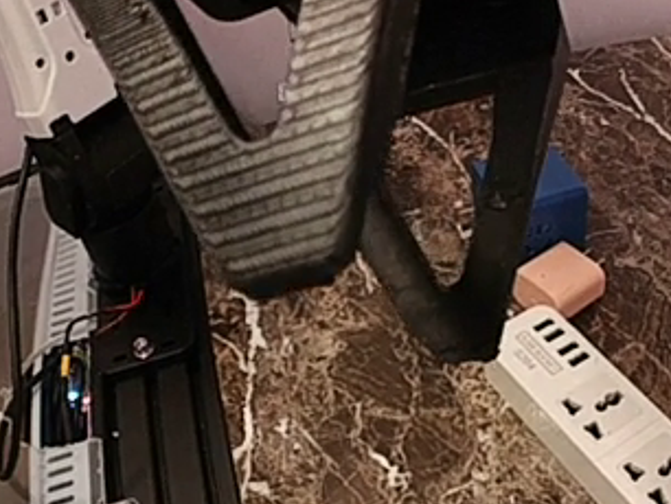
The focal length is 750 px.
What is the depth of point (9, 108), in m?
0.597
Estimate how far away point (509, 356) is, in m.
0.411
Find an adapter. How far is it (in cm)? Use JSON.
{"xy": [663, 491], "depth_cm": 34.9}
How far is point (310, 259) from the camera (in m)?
0.072
